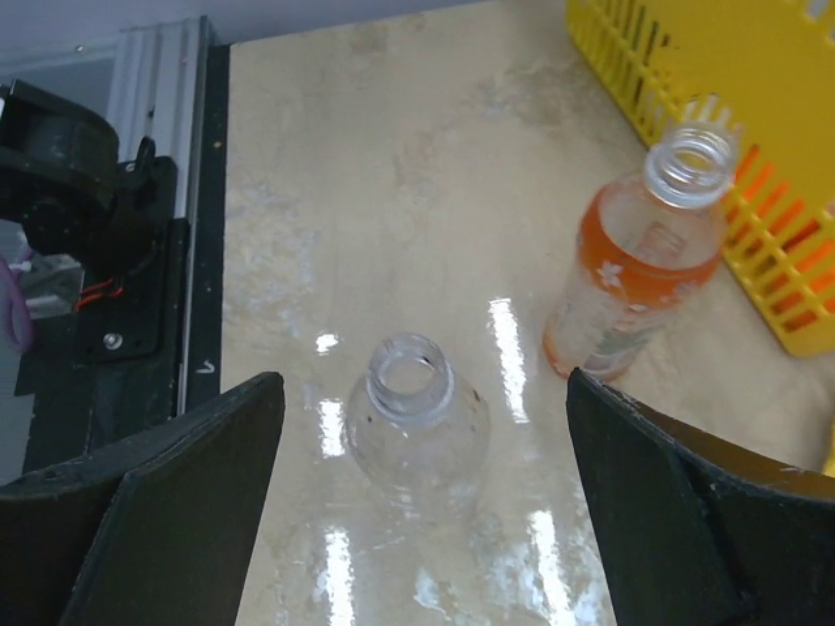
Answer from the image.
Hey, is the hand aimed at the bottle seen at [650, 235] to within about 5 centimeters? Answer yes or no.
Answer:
no
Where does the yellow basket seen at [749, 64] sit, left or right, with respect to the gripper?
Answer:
right
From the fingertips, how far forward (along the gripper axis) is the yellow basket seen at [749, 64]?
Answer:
about 22.0 centimeters
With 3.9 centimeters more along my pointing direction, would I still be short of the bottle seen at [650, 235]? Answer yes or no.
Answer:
yes
